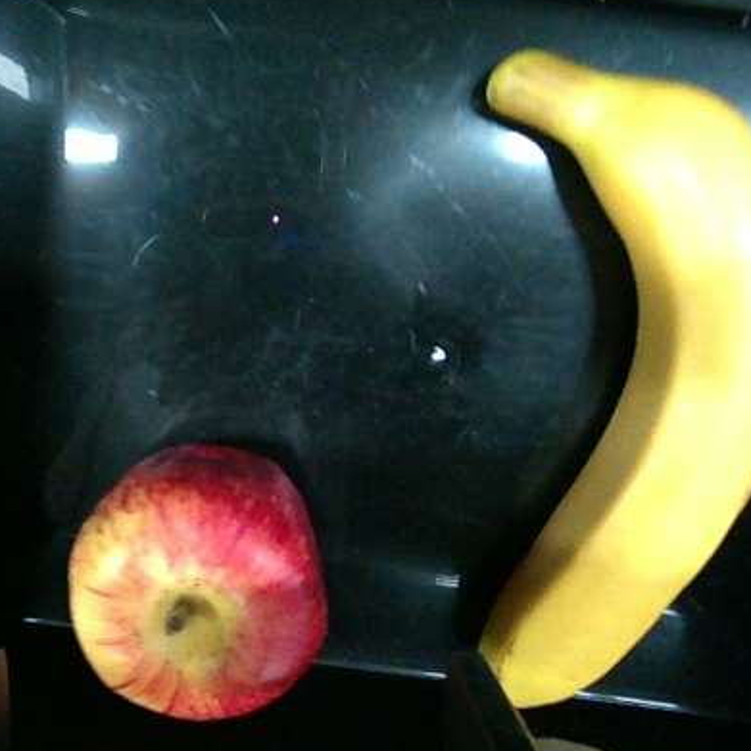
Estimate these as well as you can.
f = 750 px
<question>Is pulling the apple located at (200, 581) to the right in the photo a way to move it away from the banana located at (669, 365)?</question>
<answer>no</answer>
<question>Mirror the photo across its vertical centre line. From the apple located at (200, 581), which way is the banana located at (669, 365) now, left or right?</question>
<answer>left</answer>
